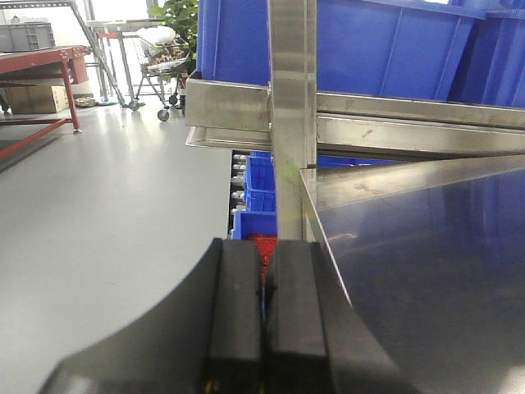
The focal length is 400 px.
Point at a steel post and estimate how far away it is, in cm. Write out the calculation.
Pixel: (292, 107)
Opposite edges: (271, 120), (316, 120)
Span in pixels = 316 − 271 = 45 px
Real span ≈ 6.1 cm
Distance from the camera = focal length × real span ÷ span in pixels = 400 × 6.1 ÷ 45 = 54.2 cm
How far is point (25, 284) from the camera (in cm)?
152.7
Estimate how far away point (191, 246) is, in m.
1.72
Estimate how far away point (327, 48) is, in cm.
65.2
